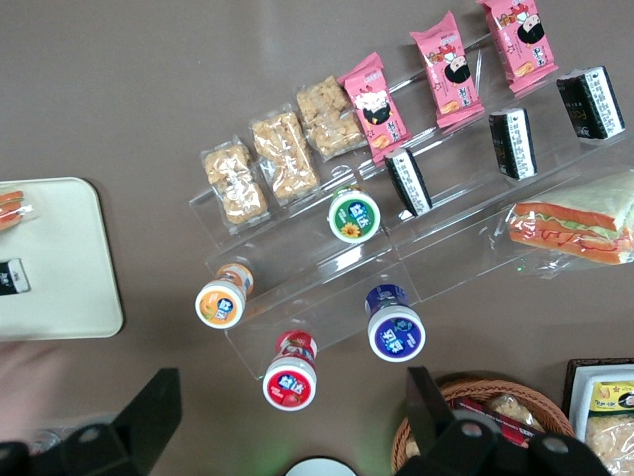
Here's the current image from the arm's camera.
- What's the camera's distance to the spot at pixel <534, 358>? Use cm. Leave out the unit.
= 62.6
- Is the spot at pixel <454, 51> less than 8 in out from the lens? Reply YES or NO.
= NO.
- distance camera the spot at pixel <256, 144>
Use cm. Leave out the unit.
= 52.6
